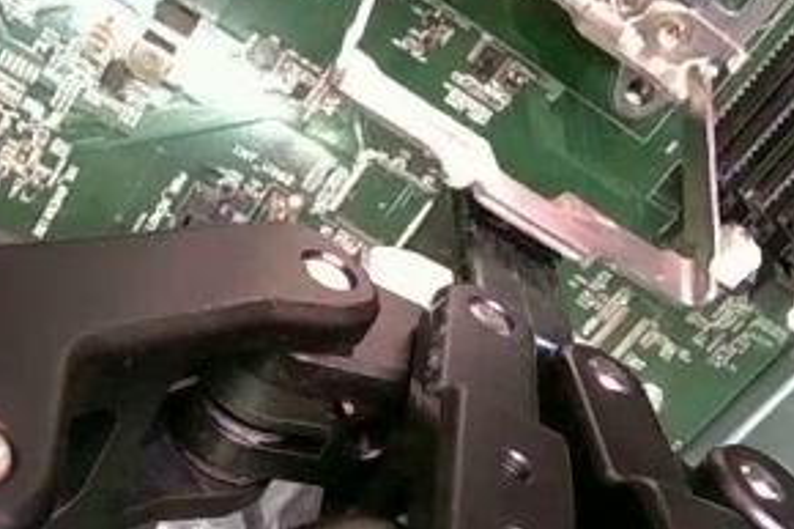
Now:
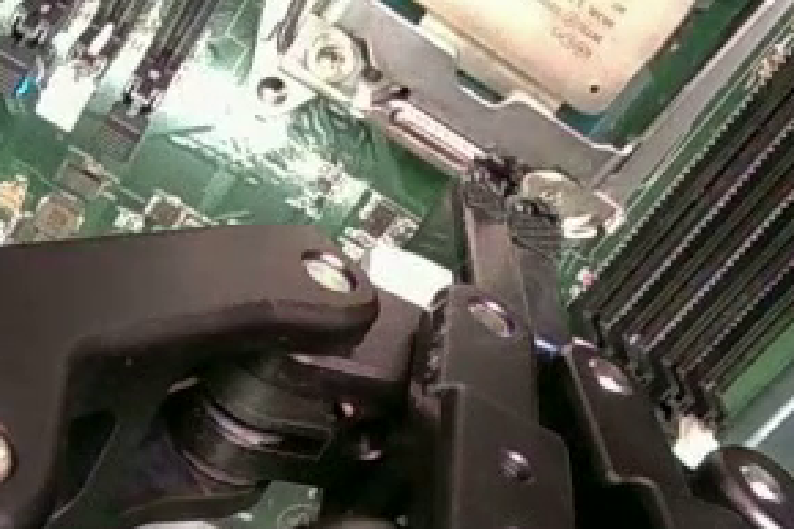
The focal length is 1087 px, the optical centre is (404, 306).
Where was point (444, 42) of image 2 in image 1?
out of view
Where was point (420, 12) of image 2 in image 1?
out of view
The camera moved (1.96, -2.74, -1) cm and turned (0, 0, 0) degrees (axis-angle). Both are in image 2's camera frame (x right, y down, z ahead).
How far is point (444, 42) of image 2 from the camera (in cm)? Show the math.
Match in image 1: out of view, so can't triangulate
Depth ≈ 18.3 cm
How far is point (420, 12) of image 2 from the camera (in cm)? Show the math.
Match in image 1: out of view, so can't triangulate
Depth ≈ 18.1 cm
